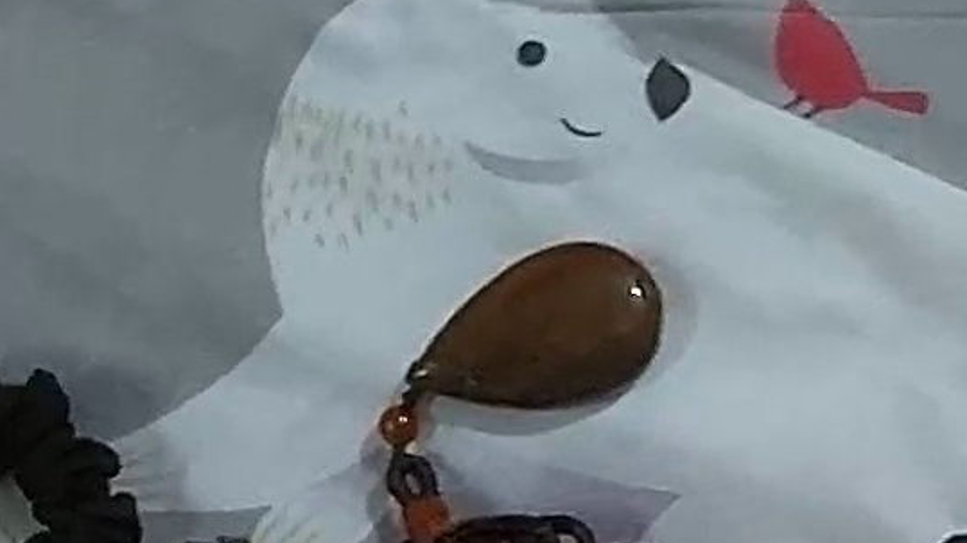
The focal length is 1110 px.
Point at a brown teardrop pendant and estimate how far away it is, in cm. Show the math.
Position in the image: (553, 332)
Opposite edges: (444, 326), (661, 326)
Size in the image = 661 - 444 = 217 px
True size ~ 3.3 cm
Distance from the camera = focal length * true size / size in the image = 1110 * 3.3 / 217 = 16.9 cm
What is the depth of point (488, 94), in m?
0.182
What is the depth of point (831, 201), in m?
0.181
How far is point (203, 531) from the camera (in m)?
0.165
